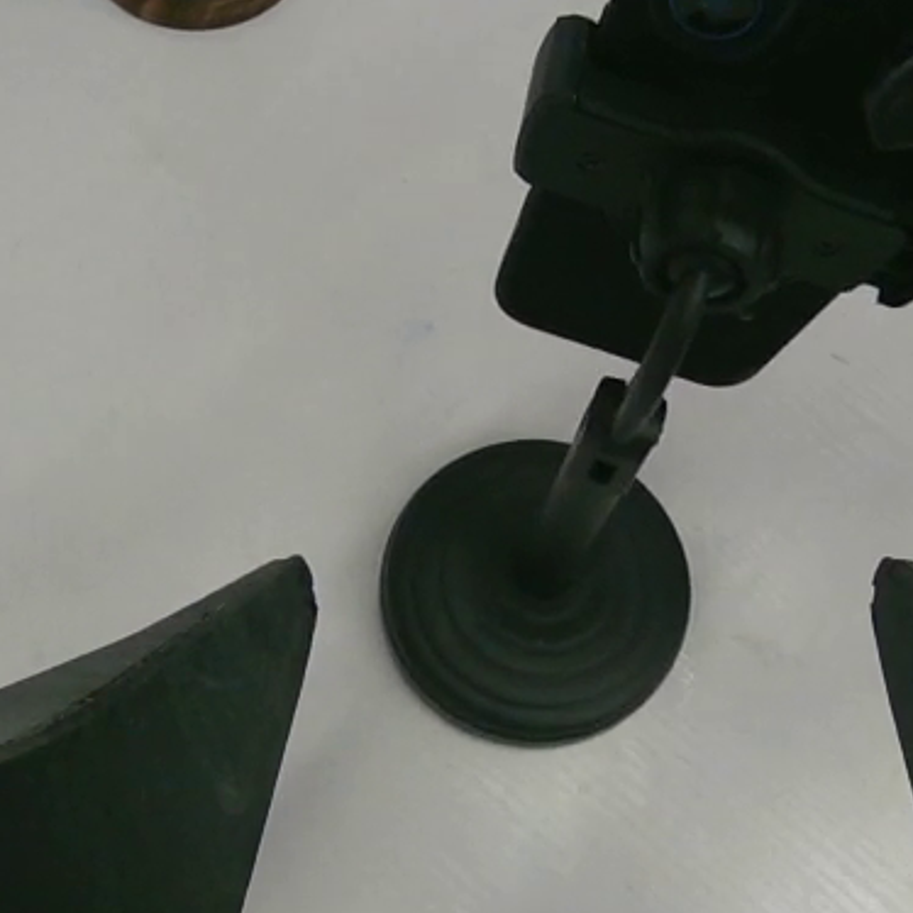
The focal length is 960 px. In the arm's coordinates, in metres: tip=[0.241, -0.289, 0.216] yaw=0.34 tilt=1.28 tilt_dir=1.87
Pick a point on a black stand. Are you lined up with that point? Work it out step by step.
Black stand: at (533, 591)
Spot straight below the gripper: (530, 737)
Offset right in the image ≈ -0.001 m
Offset up in the image ≈ 0.049 m
Image right, in the arm's axes = (cos(yaw), sin(yaw)) = (cos(0.34), sin(0.34)) = (0.943, 0.333)
Image up, in the arm's axes = (-sin(yaw), cos(yaw)) = (-0.333, 0.943)
Move = offset right · image right + offset up · image up = -0.001 · (0.943, 0.333) + 0.049 · (-0.333, 0.943) = (-0.017, 0.046) m
New position = tip + move = (0.241, -0.289) + (-0.017, 0.046) = (0.224, -0.243) m
Distance to move = √((-0.017)² + 0.046²) = 0.049 m
Lined up (within 0.02 m)? 0.049 ≥ 0.02, so no
